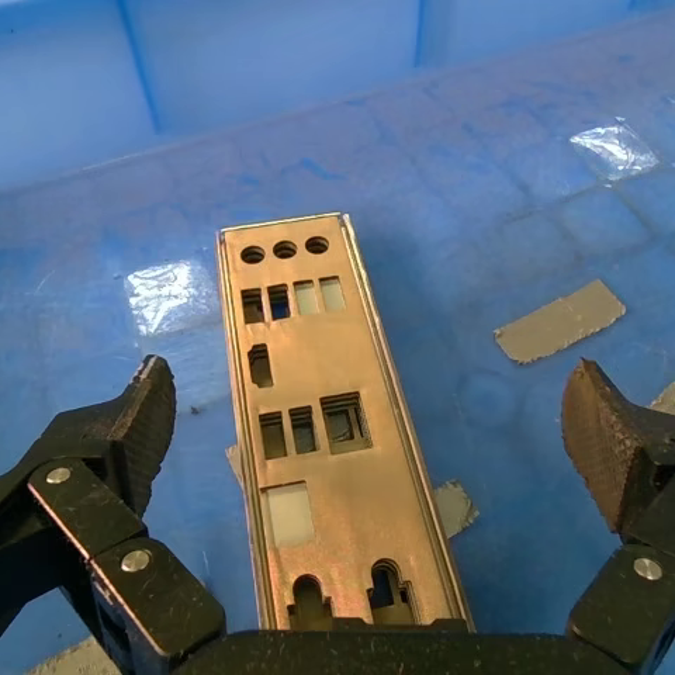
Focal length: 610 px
Question: Before the grasp: does the tape scraps fit within a 0.7 cm grip aperture?
A: No
B: Yes
Answer: A

Question: Say the depth of the tape scraps.
A: 73.8 cm
B: 39.3 cm
C: 20.9 cm
Answer: C

